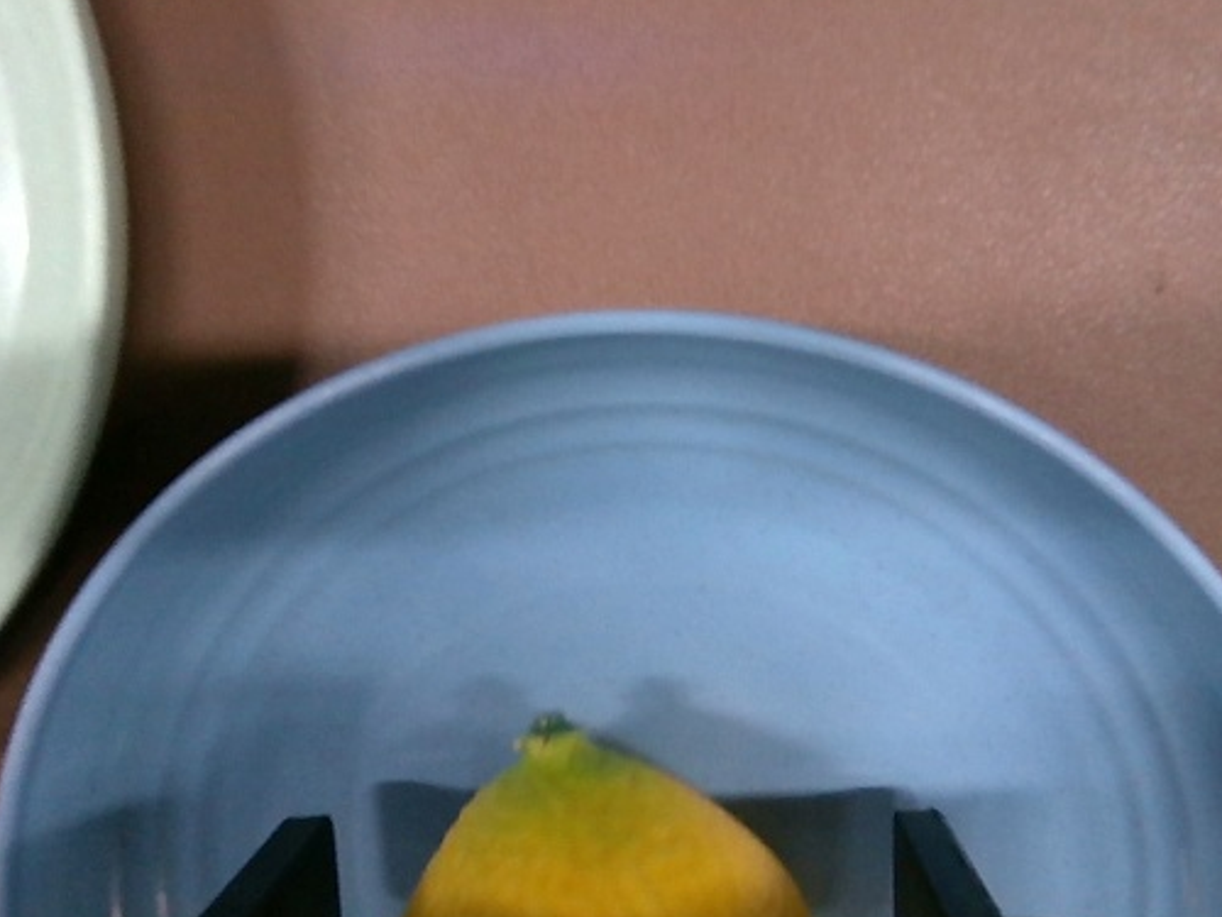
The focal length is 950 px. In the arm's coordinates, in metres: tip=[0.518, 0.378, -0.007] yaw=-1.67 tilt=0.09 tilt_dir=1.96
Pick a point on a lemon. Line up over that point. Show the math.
Lemon: at (607, 905)
Going straight down, the gripper lands at: (617, 825)
Error right in the image ~ 0.005 m
Error up in the image ~ 0.016 m (measured in the arm's xy plane; from this camera angle, the point appears below the landing spot)
Image right, in the arm's axes = (cos(yaw), sin(yaw)) = (cos(-1.67), sin(-1.67)) = (-0.099, -0.995)
Image up, in the arm's axes = (-sin(yaw), cos(yaw)) = (0.995, -0.099)
Move = error right * image right + error up * image up = 0.005 * (-0.099, -0.995) + 0.016 * (0.995, -0.099) = (0.015, -0.007) m
Goal = tip + move = (0.518, 0.378) + (0.015, -0.007) = (0.533, 0.371) m
Length of the move = sqrt(0.015**2 + (-0.007)**2) = 0.017 m
Lined up before moving (within 0.02 m)? 0.017 < 0.02, so yes
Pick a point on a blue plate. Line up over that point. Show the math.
Blue plate: at (873, 548)
Going straight down, the gripper lands at: (617, 825)
Error right in the image ~ 0.041 m
Error up in the image ~ 0.052 m
Image right, in the arm's axes = (cos(yaw), sin(yaw)) = (cos(-1.67), sin(-1.67)) = (-0.099, -0.995)
Image up, in the arm's axes = (-sin(yaw), cos(yaw)) = (0.995, -0.099)
Move = error right * image right + error up * image up = 0.041 * (-0.099, -0.995) + 0.052 * (0.995, -0.099) = (0.048, -0.046) m
Goal = tip + move = (0.518, 0.378) + (0.048, -0.046) = (0.566, 0.332) m
Length of the move = sqrt(0.048**2 + (-0.046)**2) = 0.066 m
Lined up before moving (within 0.02 m)? 0.066 >= 0.02, so no
